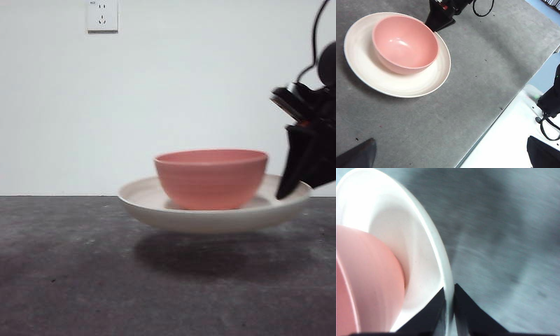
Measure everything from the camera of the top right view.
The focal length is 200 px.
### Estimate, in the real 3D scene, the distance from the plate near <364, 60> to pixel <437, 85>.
Looks like 159 mm.

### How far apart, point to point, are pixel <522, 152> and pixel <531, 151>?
They're about 362 mm apart.

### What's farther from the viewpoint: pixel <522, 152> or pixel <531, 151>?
The farther one is pixel <522, 152>.

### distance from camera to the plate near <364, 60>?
The camera is 427 mm from the plate near <364, 60>.

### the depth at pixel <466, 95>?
The depth is 488 mm.

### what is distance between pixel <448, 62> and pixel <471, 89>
Just about 90 mm.

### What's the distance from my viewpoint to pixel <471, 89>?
It's about 503 mm away.

